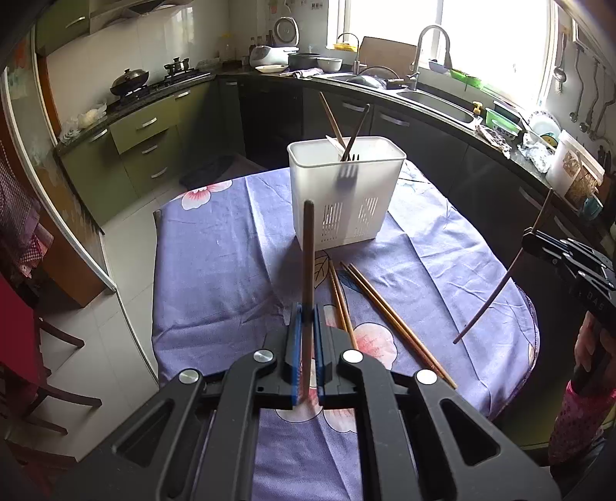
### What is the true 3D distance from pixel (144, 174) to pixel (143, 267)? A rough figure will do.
0.7 m

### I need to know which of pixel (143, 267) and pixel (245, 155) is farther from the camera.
Pixel (245, 155)

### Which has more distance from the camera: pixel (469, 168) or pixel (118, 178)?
Pixel (118, 178)

